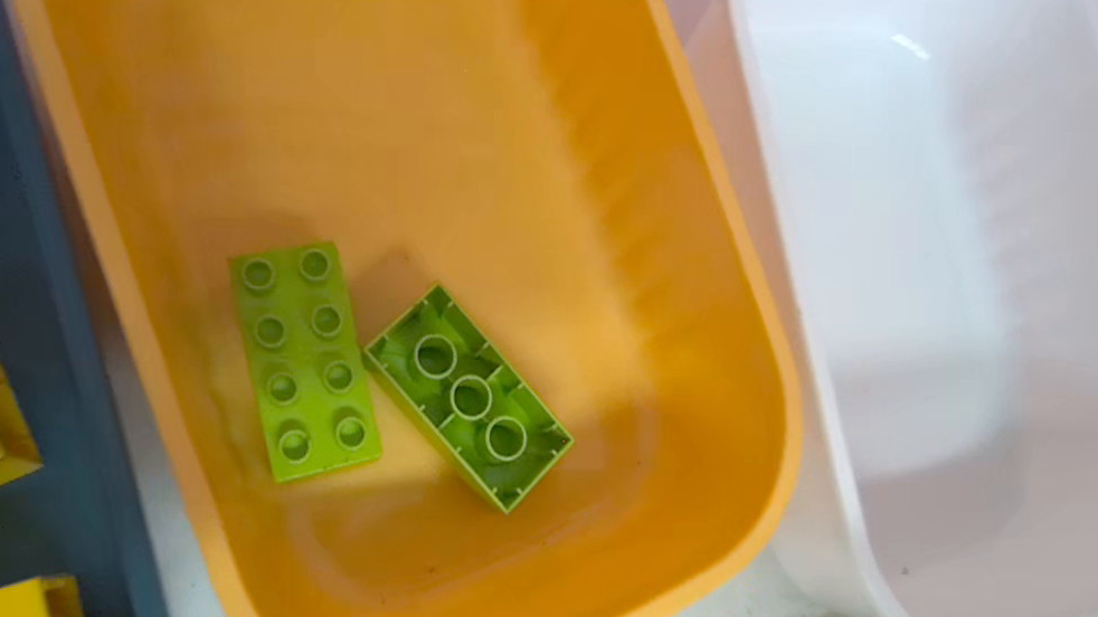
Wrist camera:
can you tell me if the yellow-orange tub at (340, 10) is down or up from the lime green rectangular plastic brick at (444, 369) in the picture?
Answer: up
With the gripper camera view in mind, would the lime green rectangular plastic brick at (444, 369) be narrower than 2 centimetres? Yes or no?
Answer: no
